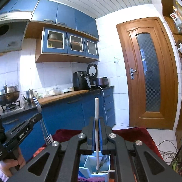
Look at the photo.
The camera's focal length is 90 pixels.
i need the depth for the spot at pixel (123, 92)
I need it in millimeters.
1405 mm
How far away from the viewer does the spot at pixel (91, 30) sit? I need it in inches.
52 in
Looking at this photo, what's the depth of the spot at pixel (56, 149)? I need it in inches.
2 in
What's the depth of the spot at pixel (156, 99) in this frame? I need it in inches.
41 in
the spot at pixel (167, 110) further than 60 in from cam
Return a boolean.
false
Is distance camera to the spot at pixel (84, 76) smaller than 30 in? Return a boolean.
false
